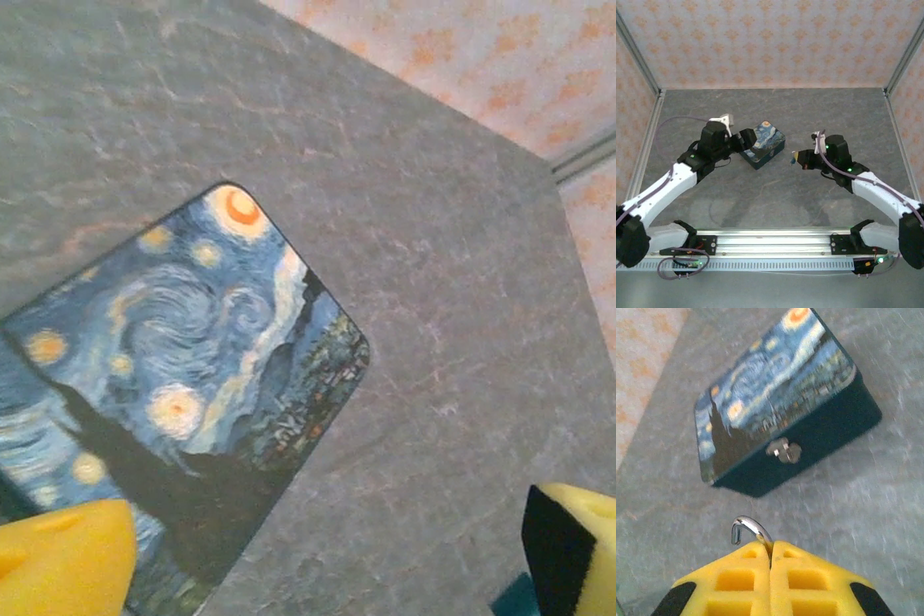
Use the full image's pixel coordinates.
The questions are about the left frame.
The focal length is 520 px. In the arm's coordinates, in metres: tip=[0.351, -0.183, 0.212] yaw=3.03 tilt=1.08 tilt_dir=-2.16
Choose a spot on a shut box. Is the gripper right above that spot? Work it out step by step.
Shut box: at (168, 398)
Where the gripper would land: (50, 547)
Gap right in the picture ≈ 0.017 m
Gap up in the picture ≈ 0.055 m
Picture right, in the arm's axes = (cos(yaw), sin(yaw)) = (cos(3.03), sin(3.03)) = (-0.994, 0.111)
Picture up, in the arm's axes = (-sin(yaw), cos(yaw)) = (-0.111, -0.994)
Move = gap right · picture right + gap up · picture up = 0.017 · (-0.994, 0.111) + 0.055 · (-0.111, -0.994) = (-0.023, -0.053) m
Target = tip + move = (0.351, -0.183) + (-0.023, -0.053) = (0.328, -0.236) m
Distance to move = √((-0.023)² + (-0.053)²) = 0.058 m
Lined up (within 0.02 m)? 0.058 ≥ 0.02, so no
